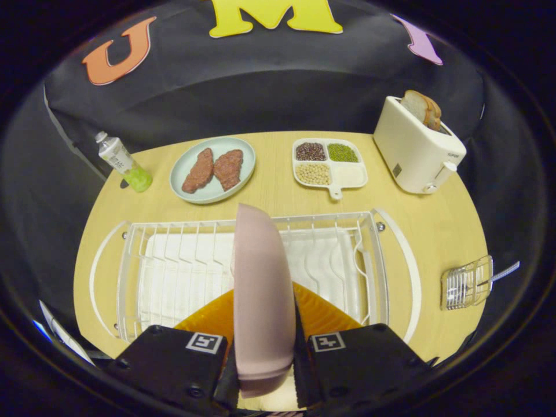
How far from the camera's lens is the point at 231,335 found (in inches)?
2.75

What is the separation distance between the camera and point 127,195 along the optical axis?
0.402 m

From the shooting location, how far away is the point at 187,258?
11.58 inches

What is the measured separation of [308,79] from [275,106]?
146mm

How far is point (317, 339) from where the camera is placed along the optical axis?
61 mm

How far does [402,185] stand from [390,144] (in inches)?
4.33

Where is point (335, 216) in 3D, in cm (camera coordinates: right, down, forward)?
(8.4, 1.3, 26.6)

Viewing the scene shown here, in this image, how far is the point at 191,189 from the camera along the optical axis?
379 mm

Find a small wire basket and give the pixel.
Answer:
(465, 282)

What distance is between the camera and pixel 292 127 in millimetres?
546

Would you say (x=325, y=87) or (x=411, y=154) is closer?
(x=411, y=154)

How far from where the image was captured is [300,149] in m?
0.433

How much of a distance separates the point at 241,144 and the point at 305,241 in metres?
0.317

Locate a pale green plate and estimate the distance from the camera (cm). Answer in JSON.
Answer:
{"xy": [212, 168], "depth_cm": 41.3}

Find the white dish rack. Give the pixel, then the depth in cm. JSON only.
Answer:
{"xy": [202, 266], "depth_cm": 28.7}

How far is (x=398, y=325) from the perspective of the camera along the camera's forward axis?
208mm

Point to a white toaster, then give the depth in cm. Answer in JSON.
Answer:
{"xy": [417, 147], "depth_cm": 24.9}

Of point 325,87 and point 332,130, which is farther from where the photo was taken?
point 332,130

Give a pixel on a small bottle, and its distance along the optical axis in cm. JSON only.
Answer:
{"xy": [123, 161], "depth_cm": 28.6}

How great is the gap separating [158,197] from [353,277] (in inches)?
17.99

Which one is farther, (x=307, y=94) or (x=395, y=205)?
(x=307, y=94)

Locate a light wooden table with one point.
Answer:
(438, 225)

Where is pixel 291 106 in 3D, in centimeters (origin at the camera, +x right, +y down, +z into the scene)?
(4.2, -34.8, 47.8)
